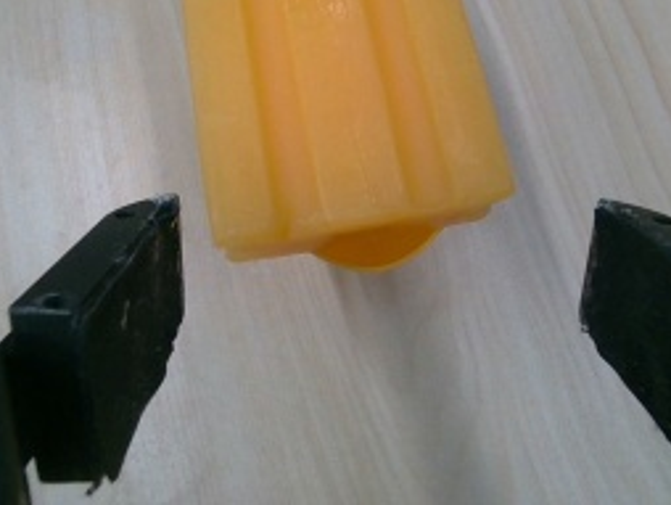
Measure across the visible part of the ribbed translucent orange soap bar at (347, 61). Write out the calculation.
True span ≈ 7.0 cm
Endpoints: (194, 80), (475, 47)
Span in the image = sqrt((475 - 194)^2 + (80 - 47)^2) = 283 px
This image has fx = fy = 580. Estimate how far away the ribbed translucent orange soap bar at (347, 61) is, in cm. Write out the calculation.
Depth = focal length * true span / span in the image = 580 * 7.0 / 283 = 14.3 cm
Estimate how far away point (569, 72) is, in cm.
23.4
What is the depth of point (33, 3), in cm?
24.6
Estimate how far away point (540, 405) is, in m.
0.20
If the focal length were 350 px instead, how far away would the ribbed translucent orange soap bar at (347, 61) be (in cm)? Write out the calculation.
Depth = focal length * true span / span in the image = 350 * 7.0 / 283 = 8.7 cm
